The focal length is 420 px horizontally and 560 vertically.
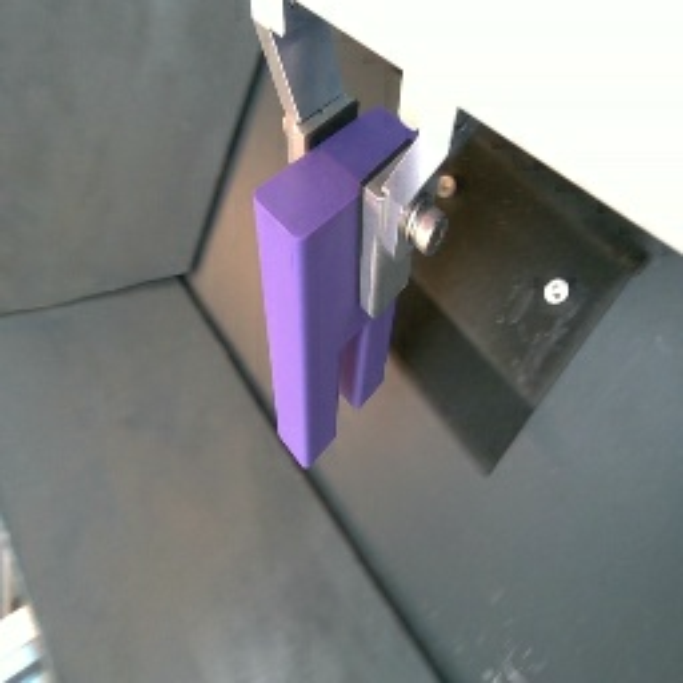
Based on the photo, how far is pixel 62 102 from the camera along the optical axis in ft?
1.074

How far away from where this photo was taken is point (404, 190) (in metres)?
0.108

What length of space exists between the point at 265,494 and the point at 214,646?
85 millimetres

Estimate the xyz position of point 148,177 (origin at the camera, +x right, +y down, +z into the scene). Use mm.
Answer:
(-159, -105, 354)

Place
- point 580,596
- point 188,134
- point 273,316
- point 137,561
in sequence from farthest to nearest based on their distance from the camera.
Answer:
point 188,134 → point 137,561 → point 580,596 → point 273,316

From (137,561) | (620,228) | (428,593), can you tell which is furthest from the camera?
(137,561)

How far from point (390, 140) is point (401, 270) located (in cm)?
3.1

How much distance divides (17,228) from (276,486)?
0.291 metres

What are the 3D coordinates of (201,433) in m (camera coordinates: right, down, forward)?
(-0.110, 0.058, 0.345)

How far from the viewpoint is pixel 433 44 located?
0.071 meters

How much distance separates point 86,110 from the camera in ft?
1.083

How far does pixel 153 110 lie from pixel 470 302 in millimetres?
270

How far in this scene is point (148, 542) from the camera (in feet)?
1.041

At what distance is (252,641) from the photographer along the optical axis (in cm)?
28.9

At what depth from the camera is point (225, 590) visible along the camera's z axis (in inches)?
11.88

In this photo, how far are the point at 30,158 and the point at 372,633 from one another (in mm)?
391

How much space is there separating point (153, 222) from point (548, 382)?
1.077 ft

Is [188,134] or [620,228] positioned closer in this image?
[620,228]

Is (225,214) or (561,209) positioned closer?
(561,209)

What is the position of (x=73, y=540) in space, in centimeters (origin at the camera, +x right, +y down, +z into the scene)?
(-20.3, 11.7, 32.2)

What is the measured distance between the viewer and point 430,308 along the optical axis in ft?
0.835

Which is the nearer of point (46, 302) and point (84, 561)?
point (84, 561)

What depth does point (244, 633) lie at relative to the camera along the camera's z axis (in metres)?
0.291
